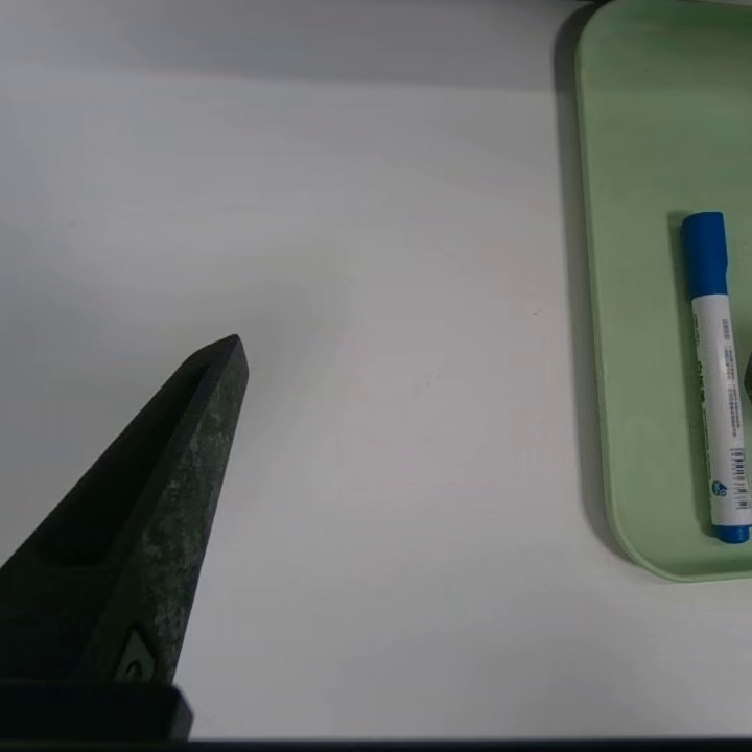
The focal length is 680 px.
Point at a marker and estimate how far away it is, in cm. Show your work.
Location: (700, 231)
Endpoints: (701, 213), (733, 543)
Apparent size = √((733 - 701)² + (543 - 213)²) = 332 px
Actual size ≈ 14.3 cm
Distance = focal length × actual size / apparent size = 680 × 14.3 / 332 = 29.3 cm
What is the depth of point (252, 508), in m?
0.266
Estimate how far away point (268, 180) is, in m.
0.287
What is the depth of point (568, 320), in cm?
29.9
